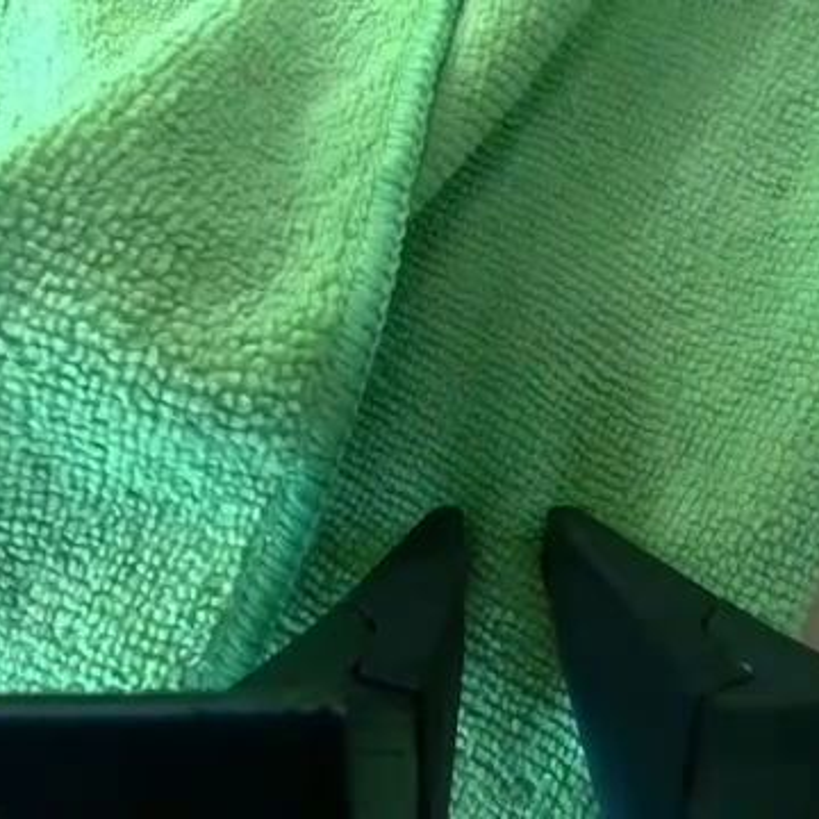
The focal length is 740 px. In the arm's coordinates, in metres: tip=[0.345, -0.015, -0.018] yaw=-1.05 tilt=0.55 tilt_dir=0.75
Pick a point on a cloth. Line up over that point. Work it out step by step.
Cloth: at (499, 547)
Spot straight below the gripper: (519, 544)
Gap right in the image ≈ -0.003 m
Gap up in the image ≈ -0.001 m
Image right, in the arm's axes = (cos(yaw), sin(yaw)) = (cos(-1.05), sin(-1.05)) = (0.498, -0.867)
Image up, in the arm's axes = (-sin(yaw), cos(yaw)) = (0.867, 0.498)
Move = gap right × image right + gap up × image up = -0.003 × (0.498, -0.867) + (-0.001) × (0.867, 0.498) = (-0.002, 0.002) m
New position = tip + move = (0.345, -0.015) + (-0.002, 0.002) = (0.343, -0.013) m
Length of the move = √((-0.002)² + 0.002²) = 0.003 m
Lined up before the move (within 0.02 m)? 0.003 < 0.02, so yes
